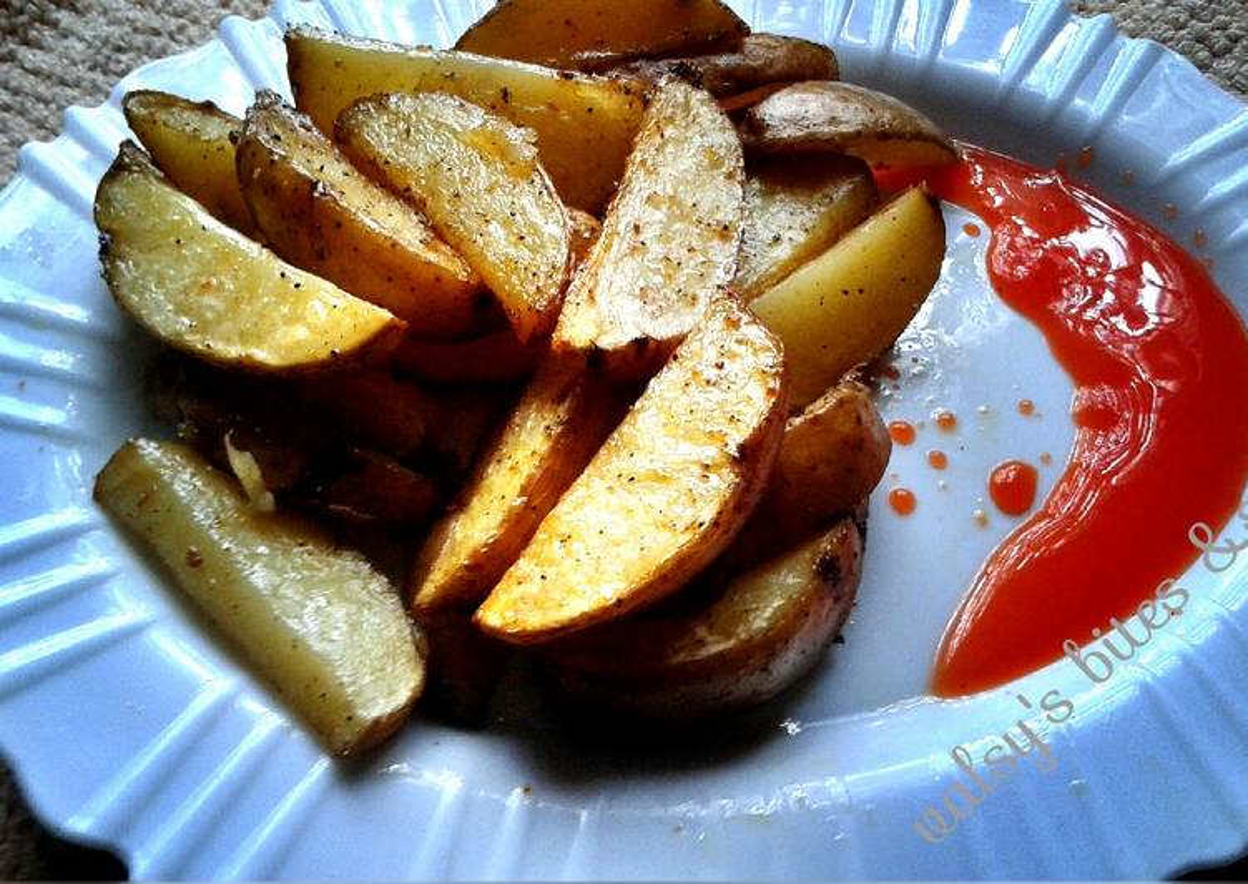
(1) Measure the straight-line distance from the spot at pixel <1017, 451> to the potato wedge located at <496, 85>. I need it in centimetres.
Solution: 14.0
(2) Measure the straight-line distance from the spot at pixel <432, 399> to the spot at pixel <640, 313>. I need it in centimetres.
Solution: 4.9
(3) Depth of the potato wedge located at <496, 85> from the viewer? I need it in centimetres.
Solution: 39.9
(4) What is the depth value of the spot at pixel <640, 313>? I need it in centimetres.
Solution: 35.9
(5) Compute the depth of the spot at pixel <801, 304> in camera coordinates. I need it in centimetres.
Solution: 38.6
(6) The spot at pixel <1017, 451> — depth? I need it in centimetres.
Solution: 40.5
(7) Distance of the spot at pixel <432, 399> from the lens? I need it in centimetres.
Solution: 37.7
